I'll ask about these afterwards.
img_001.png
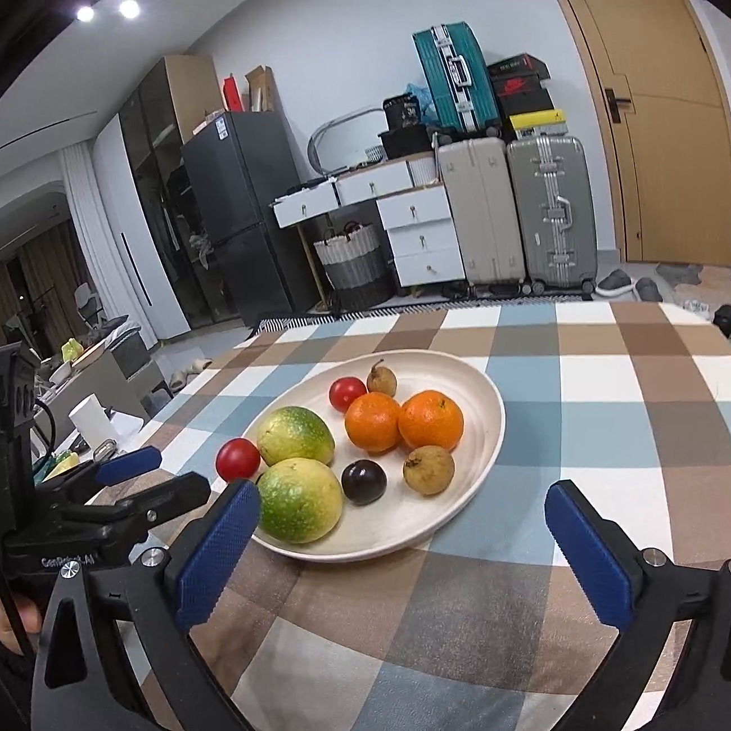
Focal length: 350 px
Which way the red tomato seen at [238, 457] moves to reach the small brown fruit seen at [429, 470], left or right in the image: right.
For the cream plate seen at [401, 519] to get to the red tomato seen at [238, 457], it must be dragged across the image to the left.
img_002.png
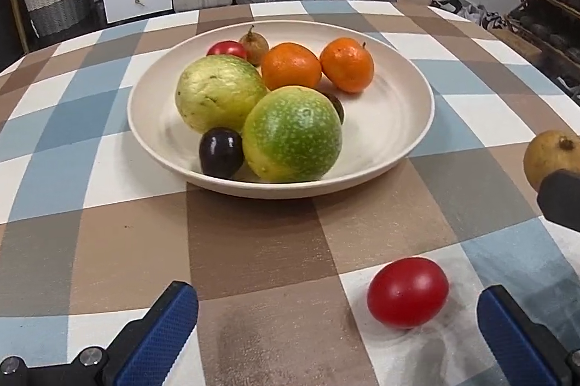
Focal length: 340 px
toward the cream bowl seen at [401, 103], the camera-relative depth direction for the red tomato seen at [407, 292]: farther
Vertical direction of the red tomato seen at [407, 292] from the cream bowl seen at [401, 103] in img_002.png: down
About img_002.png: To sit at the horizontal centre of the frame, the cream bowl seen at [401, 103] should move left.
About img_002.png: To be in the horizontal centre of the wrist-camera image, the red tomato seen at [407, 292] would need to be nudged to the left.
